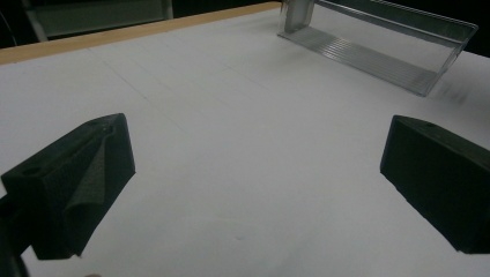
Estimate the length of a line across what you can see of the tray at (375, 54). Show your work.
Actual span ~ 25.4 cm
Edge pixels: (279, 14), (453, 61)
Span in pixels = sqrt((453 - 279)**2 + (61 - 14)**2) = 180 px
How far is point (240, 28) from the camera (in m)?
0.461
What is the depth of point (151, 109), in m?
0.255
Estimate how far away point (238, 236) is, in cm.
16.5
